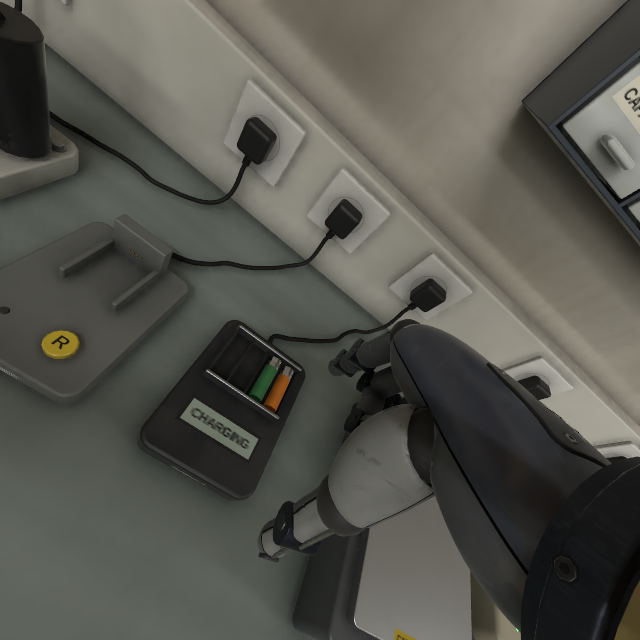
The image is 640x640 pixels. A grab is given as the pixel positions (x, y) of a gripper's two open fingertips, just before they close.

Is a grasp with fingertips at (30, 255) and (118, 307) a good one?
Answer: No

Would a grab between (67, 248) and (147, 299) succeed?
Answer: Yes

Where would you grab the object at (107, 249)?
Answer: [[80, 241], [155, 294]]

